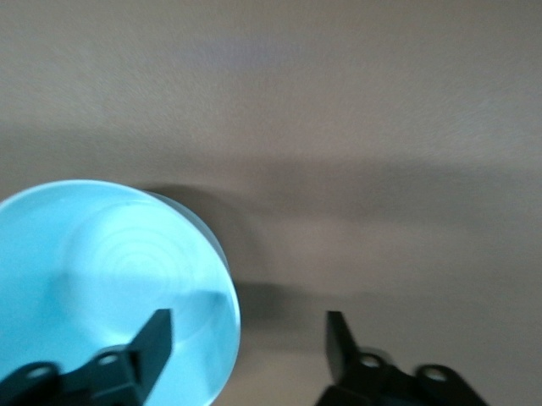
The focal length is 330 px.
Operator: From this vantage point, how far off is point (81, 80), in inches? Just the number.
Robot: 6.2
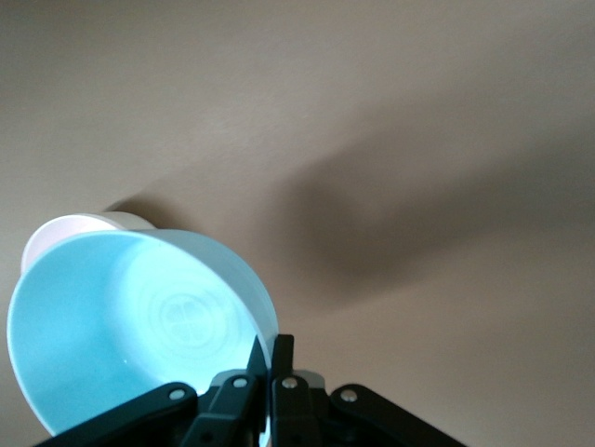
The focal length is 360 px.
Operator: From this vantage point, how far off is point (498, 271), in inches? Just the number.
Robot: 11.0
